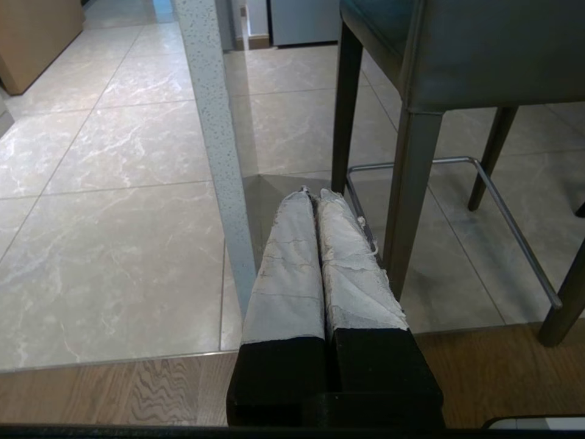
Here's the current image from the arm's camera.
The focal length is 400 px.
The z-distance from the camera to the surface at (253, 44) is 213.3cm.
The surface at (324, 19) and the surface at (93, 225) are 158.0cm apart.
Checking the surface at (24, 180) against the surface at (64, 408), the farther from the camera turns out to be the surface at (24, 180).
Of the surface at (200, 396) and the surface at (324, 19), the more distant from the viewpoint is the surface at (324, 19).
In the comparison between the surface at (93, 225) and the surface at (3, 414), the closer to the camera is the surface at (3, 414).
